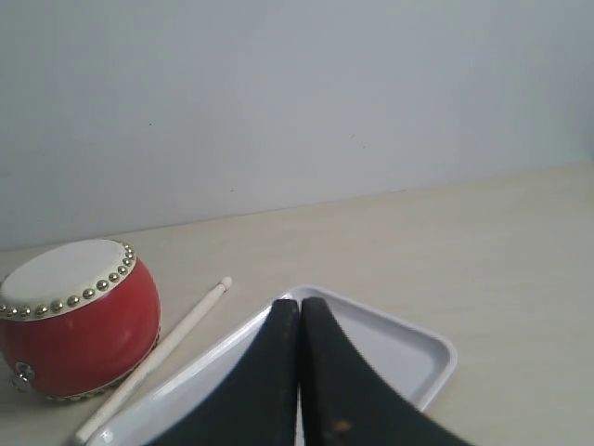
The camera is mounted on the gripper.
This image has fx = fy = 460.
Checking the surface at (x=145, y=61) against the surface at (x=98, y=228), the one with less depth is the surface at (x=145, y=61).
Measured point to point, the surface at (x=305, y=374) and the white tray near (x=408, y=348) are 33.4 cm apart.
The direct distance between the surface at (x=492, y=38) and the surface at (x=145, y=61) works out to 44.4 cm.
Relative to the camera, the white tray near (x=408, y=348) sits at a depth of 40.2 cm.
In this photo, of the surface at (x=305, y=374) and the surface at (x=255, y=403), the more distant one is the surface at (x=305, y=374).
The estimated depth of the surface at (x=292, y=139) from the camera is 64.5 cm.
The depth of the surface at (x=511, y=309) is 42.5 cm.
The range from the camera to the surface at (x=492, y=38) is 58.7 cm.
